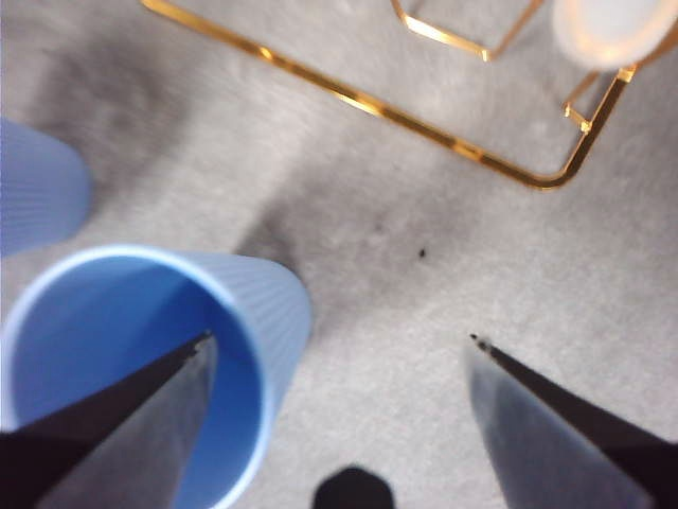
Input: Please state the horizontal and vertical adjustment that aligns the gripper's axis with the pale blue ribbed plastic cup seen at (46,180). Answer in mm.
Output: It's 134 millimetres to the left and 25 millimetres up.
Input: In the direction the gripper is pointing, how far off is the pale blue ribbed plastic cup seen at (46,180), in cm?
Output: 10.5 centimetres more.
